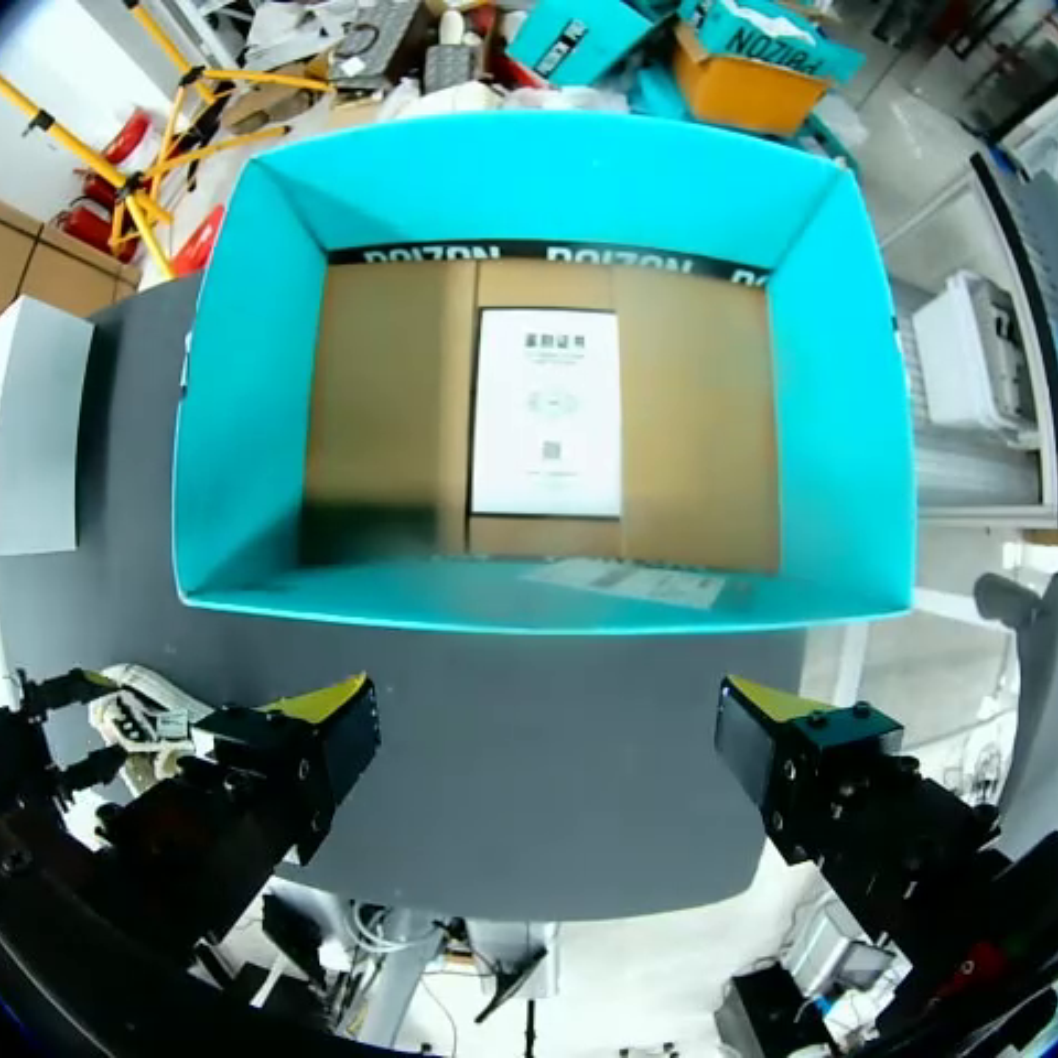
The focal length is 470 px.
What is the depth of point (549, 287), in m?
0.344
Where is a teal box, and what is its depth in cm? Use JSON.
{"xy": [320, 199], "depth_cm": 24.9}
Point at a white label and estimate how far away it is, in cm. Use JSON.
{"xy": [545, 452], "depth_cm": 34.6}
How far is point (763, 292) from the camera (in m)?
0.342
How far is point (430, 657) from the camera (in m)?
0.349
